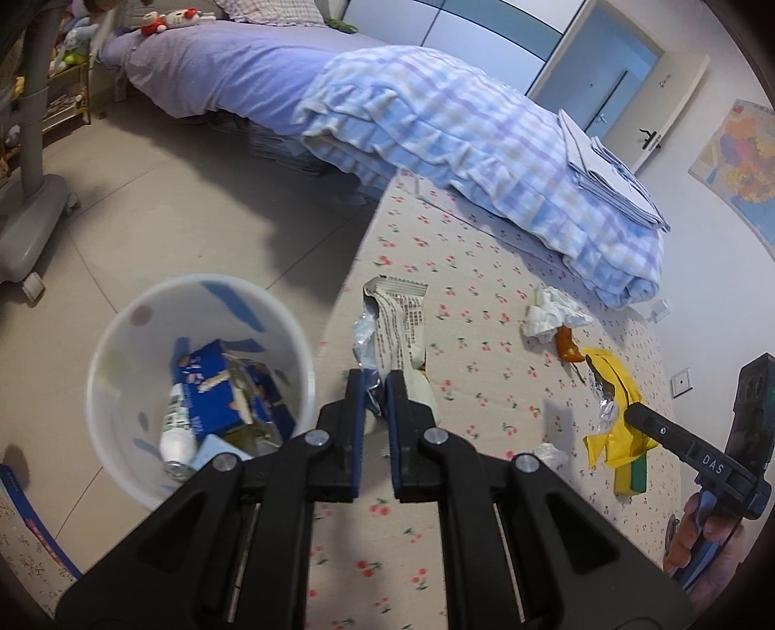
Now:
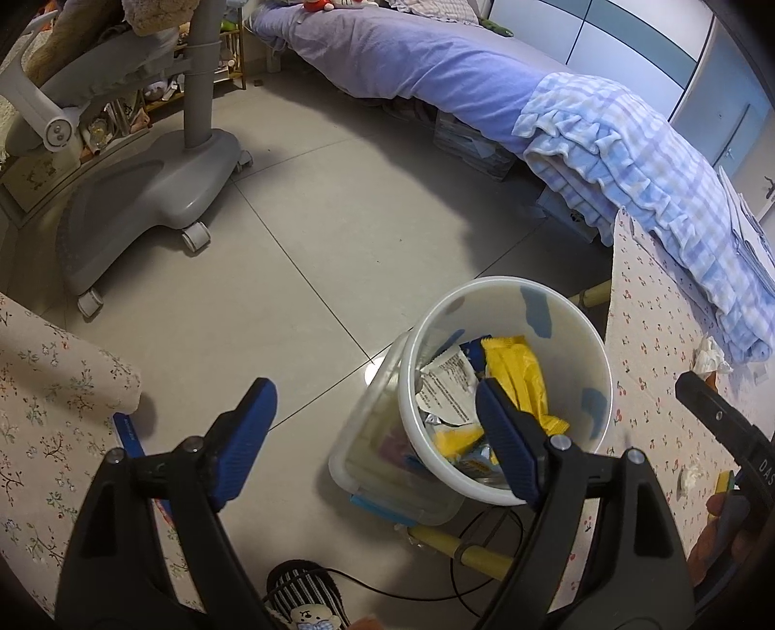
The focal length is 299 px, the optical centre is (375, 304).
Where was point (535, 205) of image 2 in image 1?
[355, 193]
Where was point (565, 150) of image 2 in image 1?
[332, 125]
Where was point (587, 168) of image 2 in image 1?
[363, 137]
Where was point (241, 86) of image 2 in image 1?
[87, 121]
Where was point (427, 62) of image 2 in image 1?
[227, 70]
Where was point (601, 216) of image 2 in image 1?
hidden
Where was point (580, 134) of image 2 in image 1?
[351, 104]
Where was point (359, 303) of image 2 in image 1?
hidden
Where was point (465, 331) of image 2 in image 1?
[190, 339]
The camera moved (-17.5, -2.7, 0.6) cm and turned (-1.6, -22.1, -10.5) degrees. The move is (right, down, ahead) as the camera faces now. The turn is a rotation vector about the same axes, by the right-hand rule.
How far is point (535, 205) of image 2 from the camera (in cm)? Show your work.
Match in image 1: (355, 193)
Lens distortion: too large to triangulate
Depth: about 81.4 cm
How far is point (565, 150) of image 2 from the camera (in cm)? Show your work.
Match in image 1: (332, 125)
Lens distortion: too large to triangulate
Depth: about 37.1 cm
